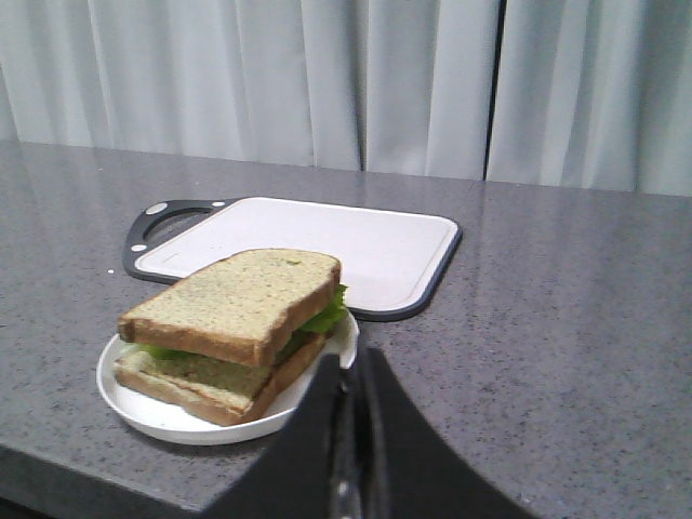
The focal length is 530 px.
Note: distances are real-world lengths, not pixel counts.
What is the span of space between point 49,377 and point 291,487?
0.393 m

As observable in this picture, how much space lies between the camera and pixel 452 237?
0.593 meters

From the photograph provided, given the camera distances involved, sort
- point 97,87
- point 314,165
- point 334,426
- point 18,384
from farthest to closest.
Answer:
point 97,87 > point 314,165 > point 18,384 > point 334,426

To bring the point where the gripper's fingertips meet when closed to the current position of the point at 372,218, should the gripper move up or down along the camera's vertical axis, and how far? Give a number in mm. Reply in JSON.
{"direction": "up", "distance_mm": 66}

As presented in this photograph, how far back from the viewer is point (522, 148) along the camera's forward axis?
2.527ft

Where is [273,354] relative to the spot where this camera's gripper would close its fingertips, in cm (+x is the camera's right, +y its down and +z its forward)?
(-4.4, 3.1, 19.8)

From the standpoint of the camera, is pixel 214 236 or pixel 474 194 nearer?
pixel 214 236

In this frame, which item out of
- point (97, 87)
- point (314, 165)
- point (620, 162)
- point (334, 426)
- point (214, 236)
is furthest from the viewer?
point (97, 87)

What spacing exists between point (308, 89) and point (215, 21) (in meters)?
0.189

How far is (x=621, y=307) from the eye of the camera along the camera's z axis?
0.463 m

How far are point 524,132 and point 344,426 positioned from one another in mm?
744

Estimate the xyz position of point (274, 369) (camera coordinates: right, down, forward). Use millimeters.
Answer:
(-46, 82, 356)

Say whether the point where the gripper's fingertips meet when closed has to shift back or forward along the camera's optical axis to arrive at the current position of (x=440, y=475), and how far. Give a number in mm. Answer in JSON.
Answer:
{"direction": "back", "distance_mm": 47}

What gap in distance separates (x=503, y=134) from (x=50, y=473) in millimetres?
671

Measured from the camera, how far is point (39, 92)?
3.482ft

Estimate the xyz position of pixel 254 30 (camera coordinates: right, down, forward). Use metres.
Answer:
(-0.137, -0.337, 0.834)

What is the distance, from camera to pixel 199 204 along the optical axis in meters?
0.705

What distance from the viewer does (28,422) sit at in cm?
35.2

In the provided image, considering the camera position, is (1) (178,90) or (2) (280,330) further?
(1) (178,90)

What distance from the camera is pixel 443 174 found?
826 millimetres

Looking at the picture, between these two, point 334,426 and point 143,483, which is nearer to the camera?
point 334,426

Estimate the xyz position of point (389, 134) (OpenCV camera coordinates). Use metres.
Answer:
(0.074, -0.176, 0.834)

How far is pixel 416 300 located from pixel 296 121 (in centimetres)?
50.0

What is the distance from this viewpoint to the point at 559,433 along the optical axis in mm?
330

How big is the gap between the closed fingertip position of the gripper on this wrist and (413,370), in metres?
0.284

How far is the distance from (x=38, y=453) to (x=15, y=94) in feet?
3.249

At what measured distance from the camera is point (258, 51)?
0.846 meters
